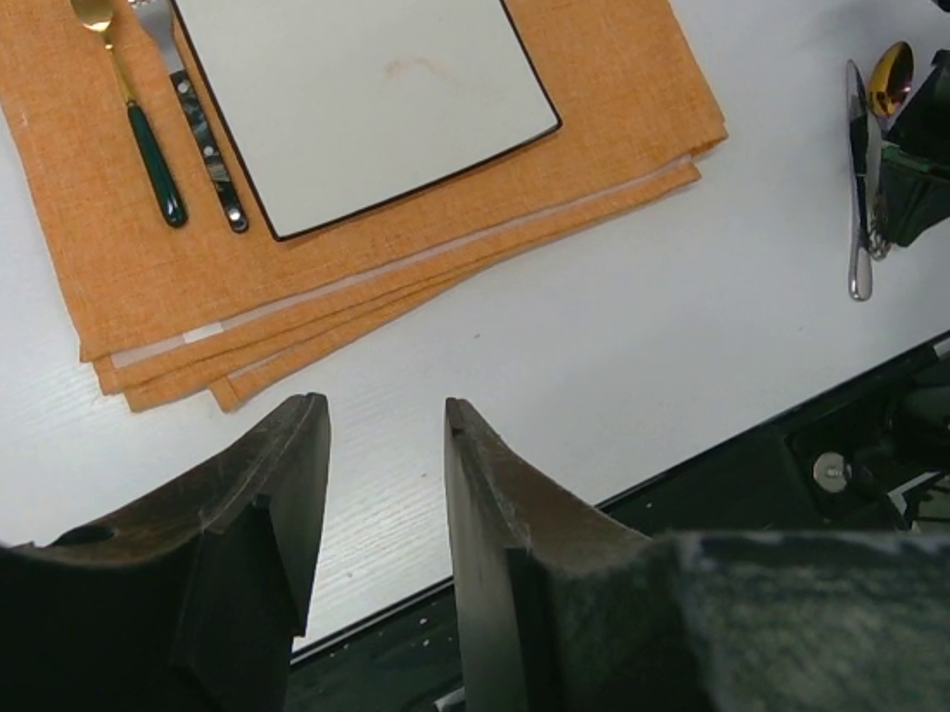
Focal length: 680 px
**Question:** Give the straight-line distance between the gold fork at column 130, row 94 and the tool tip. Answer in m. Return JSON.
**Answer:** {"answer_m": 0.398}

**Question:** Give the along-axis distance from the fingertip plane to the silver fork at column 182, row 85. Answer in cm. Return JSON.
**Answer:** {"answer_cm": 33.5}

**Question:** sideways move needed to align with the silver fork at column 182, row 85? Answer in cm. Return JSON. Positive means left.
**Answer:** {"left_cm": 15.1}

